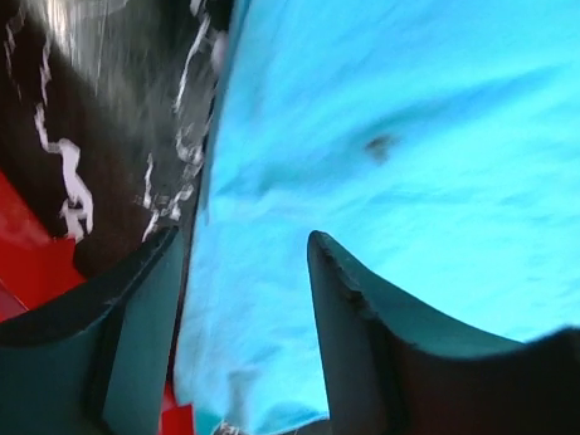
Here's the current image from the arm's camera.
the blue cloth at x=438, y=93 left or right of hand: right
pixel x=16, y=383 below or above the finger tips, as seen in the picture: below
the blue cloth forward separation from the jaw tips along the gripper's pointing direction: 6.9 centimeters
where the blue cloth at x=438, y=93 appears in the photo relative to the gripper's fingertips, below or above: above
